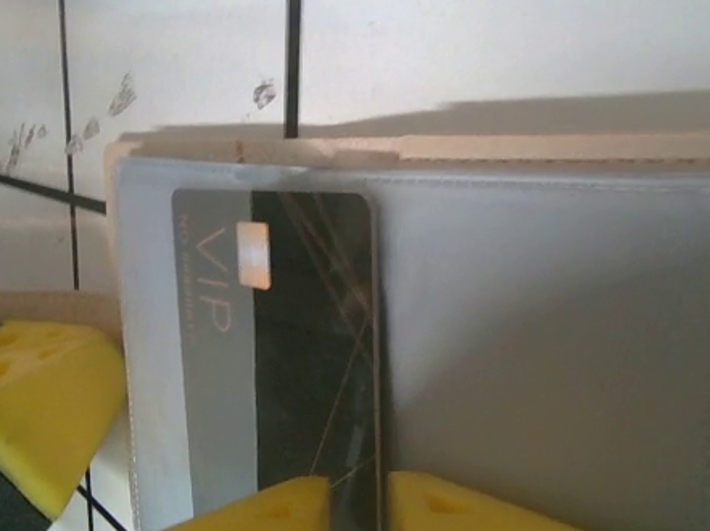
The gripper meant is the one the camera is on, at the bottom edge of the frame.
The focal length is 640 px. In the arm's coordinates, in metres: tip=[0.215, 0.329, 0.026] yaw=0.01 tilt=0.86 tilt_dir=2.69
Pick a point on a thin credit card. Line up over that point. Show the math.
Thin credit card: at (274, 266)
Going straight down, the gripper lands at: (369, 503)
Offset right in the picture ≈ -0.019 m
Offset up in the picture ≈ 0.034 m
Picture right, in the arm's axes = (cos(yaw), sin(yaw)) = (cos(0.01), sin(0.01)) = (1.000, 0.010)
Picture up, in the arm's axes = (-sin(yaw), cos(yaw)) = (-0.010, 1.000)
Move = offset right · picture right + offset up · picture up = -0.019 · (1.000, 0.010) + 0.034 · (-0.010, 1.000) = (-0.019, 0.034) m
Goal = tip + move = (0.215, 0.329) + (-0.019, 0.034) = (0.196, 0.363) m
Distance to move = √((-0.019)² + 0.034²) = 0.039 m
Lined up before the move (within 0.02 m)? 0.039 ≥ 0.02, so no
